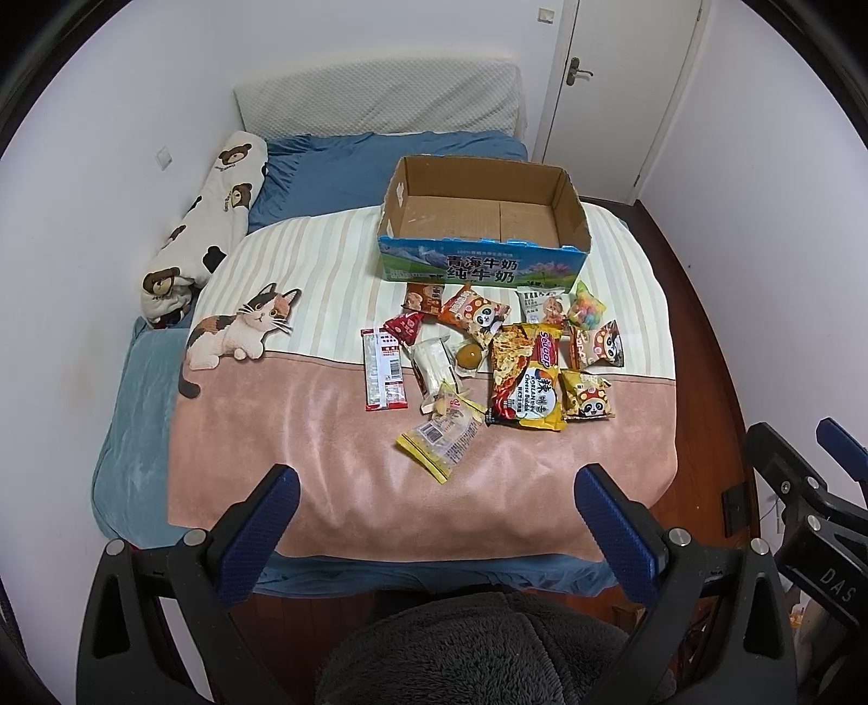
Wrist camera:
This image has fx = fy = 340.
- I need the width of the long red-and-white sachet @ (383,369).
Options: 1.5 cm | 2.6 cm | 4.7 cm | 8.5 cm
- 4.7 cm
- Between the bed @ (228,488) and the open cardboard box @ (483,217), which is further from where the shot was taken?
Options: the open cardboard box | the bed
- the open cardboard box
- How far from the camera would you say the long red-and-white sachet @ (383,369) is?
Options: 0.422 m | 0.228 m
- 0.422 m
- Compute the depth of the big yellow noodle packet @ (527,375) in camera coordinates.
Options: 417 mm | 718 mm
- 417 mm
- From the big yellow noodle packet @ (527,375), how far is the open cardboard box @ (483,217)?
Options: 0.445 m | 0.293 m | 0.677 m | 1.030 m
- 0.293 m
